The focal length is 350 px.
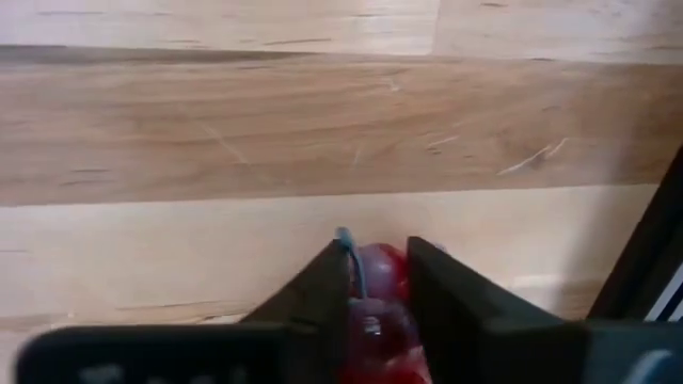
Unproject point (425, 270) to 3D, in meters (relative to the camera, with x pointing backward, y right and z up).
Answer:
(-0.084, 0.019, -0.019)

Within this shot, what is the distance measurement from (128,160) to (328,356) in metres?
0.085

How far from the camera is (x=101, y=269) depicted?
12.0 centimetres

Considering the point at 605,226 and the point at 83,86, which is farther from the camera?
the point at 605,226

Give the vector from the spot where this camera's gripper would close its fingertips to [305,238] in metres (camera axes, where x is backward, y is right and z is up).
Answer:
(-0.020, -0.027, 0.001)

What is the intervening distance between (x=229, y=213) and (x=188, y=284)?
0.036m

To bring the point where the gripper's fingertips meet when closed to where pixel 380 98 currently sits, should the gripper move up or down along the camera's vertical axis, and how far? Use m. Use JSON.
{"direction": "up", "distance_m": 0.047}

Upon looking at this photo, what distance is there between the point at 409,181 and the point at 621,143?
3.31 inches

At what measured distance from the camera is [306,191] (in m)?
0.119

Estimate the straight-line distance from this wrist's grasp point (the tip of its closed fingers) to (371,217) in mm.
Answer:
22

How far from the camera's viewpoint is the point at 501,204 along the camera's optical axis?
0.136 meters

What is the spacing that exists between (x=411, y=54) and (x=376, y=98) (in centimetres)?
1.6

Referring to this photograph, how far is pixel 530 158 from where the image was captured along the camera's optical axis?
12.6 cm

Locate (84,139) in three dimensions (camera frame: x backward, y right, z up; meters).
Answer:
(-0.099, -0.077, 0.015)

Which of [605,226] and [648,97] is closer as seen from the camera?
[648,97]

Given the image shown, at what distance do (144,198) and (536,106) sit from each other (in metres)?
0.134

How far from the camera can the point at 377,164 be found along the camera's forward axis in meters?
0.117

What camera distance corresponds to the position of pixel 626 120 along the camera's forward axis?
0.125 metres

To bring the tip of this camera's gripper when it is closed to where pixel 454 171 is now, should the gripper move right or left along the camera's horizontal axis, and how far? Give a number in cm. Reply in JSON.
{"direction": "right", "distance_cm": 2.8}

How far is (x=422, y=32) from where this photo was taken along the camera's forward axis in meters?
0.099

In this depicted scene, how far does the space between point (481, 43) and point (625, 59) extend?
53mm

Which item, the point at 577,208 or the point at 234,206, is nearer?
the point at 234,206

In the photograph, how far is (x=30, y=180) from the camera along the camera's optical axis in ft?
0.333

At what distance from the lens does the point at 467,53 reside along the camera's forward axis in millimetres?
104

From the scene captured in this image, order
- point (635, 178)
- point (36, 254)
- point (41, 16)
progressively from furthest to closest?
point (635, 178)
point (36, 254)
point (41, 16)

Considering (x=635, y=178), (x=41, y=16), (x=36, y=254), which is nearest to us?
(x=41, y=16)

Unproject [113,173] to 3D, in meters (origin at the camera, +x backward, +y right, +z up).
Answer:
(-0.106, -0.073, 0.006)
